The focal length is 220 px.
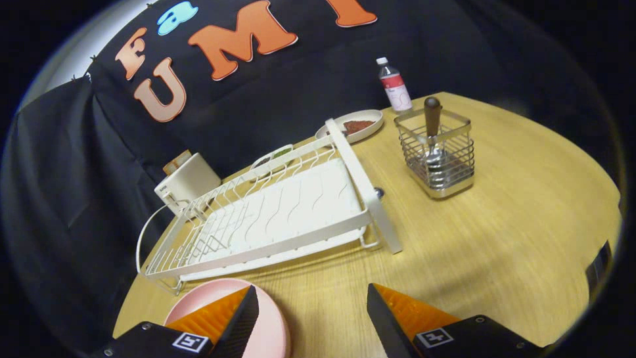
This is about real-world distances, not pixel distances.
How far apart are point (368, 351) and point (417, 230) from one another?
16.6cm

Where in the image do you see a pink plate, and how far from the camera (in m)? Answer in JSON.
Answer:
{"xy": [266, 344], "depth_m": 0.154}

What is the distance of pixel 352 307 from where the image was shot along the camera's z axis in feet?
0.577

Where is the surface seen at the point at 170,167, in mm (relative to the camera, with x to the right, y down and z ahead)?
(-446, -55, 545)

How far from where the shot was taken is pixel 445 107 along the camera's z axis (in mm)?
550

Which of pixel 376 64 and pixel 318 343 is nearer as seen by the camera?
pixel 318 343

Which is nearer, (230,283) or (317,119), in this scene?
(230,283)

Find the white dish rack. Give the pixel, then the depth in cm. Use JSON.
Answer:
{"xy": [276, 217], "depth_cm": 37.8}

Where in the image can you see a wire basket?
[437,155]

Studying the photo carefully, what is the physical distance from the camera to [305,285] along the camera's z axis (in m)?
0.225

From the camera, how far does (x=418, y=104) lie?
2.028ft

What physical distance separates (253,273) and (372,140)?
441 millimetres

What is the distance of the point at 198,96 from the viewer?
2.239 feet

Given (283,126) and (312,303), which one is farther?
(283,126)

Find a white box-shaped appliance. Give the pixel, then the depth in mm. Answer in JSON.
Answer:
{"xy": [186, 181], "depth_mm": 524}

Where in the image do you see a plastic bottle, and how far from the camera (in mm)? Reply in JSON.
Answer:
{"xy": [393, 85], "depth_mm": 503}

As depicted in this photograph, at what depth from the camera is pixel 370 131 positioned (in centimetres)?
55.1

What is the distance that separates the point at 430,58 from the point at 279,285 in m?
0.887

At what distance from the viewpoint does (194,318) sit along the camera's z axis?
0.078 meters

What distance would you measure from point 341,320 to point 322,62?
2.529 feet

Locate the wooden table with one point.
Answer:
(506,252)

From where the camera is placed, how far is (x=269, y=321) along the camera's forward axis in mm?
178

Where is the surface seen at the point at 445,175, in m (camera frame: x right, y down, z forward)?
(0.163, -0.010, 0.243)
